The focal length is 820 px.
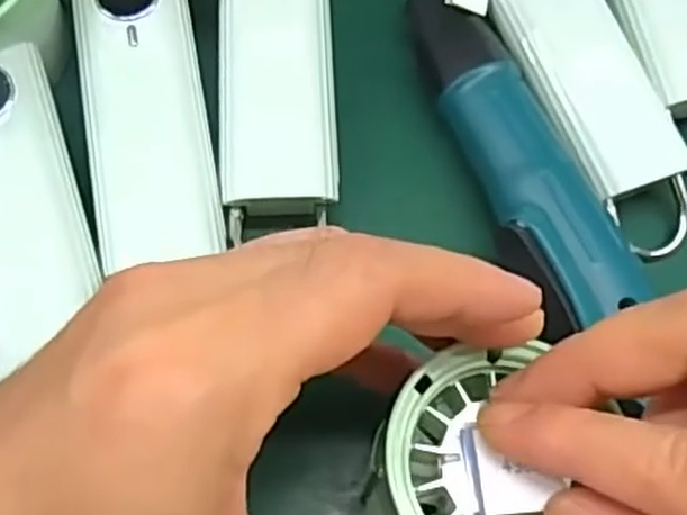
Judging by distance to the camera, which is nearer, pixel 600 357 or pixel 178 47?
pixel 600 357

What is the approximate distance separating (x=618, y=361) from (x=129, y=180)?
160mm

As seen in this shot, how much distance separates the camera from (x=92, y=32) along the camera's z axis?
0.918 feet

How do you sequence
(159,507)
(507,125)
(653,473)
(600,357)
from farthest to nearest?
(507,125), (600,357), (653,473), (159,507)

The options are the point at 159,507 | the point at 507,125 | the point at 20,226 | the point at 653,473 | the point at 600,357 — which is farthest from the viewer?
the point at 507,125

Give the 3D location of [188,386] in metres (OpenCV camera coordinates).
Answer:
(-0.027, 0.022, 0.147)

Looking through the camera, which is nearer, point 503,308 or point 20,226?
point 503,308

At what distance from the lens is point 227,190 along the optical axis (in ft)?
0.909

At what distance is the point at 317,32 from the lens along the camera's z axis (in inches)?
11.41

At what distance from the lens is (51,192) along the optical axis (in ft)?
0.852

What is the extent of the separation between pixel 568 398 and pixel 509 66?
138 mm

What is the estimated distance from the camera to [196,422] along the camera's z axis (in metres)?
0.147

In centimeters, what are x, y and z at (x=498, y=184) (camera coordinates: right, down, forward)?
(5.3, -2.5, 28.2)

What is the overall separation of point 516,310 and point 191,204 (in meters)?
0.121

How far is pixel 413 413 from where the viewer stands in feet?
0.715

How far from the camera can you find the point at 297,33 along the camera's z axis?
0.940 ft

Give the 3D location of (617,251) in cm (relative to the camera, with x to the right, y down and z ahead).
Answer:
(8.7, -0.2, 26.4)

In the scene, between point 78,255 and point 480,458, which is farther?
point 78,255

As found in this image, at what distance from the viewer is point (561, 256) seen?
259 mm

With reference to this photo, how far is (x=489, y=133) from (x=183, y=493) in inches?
6.94

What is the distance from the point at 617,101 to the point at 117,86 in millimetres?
175

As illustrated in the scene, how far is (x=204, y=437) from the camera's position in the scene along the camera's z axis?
14.8 centimetres

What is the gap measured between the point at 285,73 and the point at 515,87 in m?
0.082
